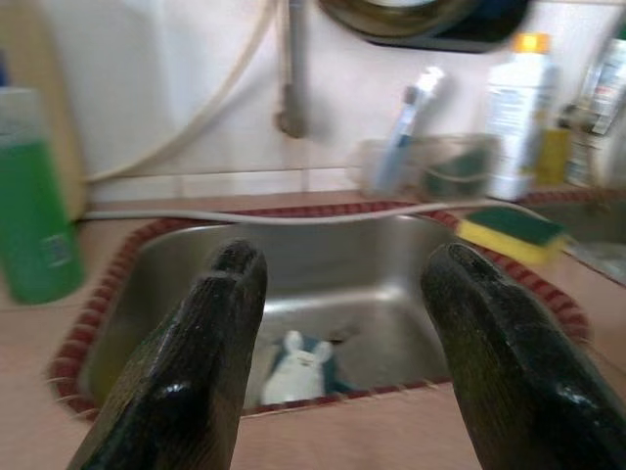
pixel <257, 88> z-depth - 0.542 m.
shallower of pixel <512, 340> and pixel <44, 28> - Pixel <512, 340>.
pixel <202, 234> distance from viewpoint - 0.513 m.
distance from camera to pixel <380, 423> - 0.228 m.
